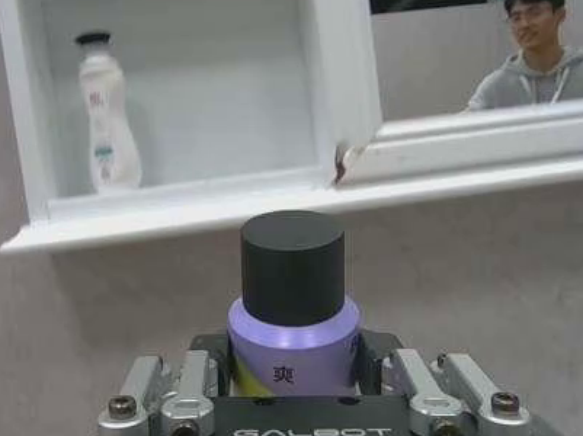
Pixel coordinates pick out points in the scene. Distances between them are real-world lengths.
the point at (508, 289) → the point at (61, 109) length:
45.9 centimeters
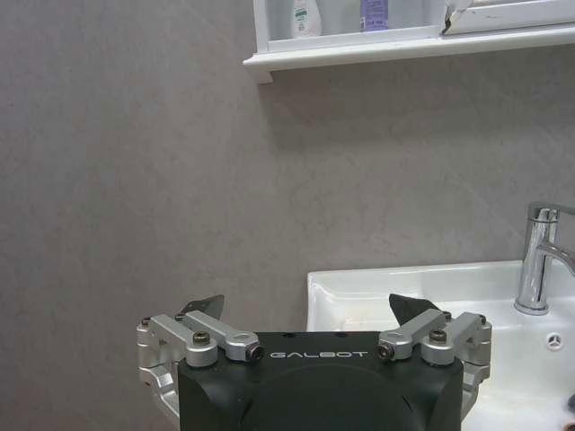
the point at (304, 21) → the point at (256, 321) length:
56.3 centimeters
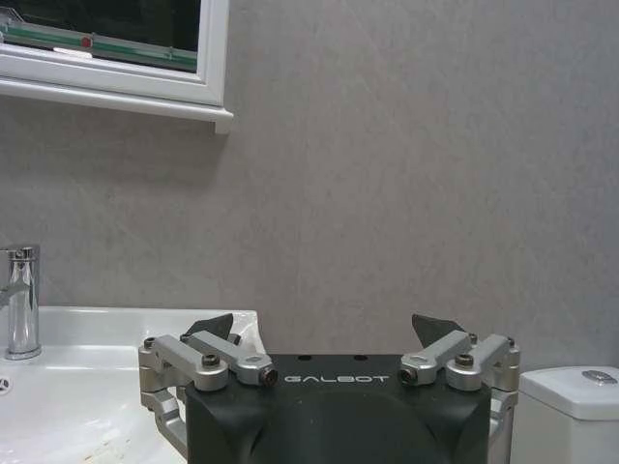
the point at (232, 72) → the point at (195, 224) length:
32.5 centimeters
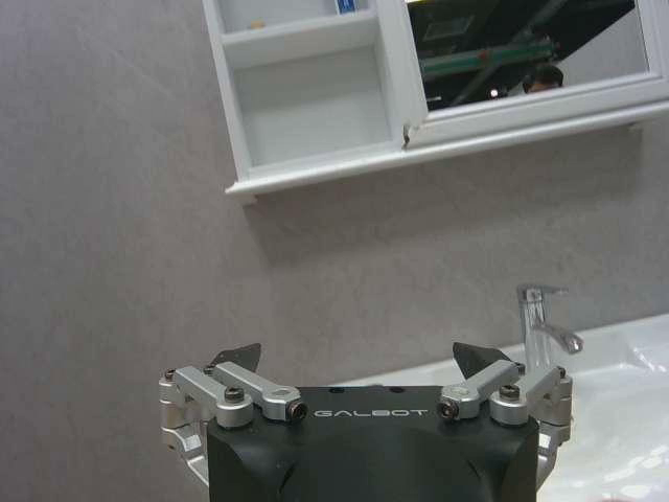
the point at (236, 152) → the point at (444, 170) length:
38.5 centimeters
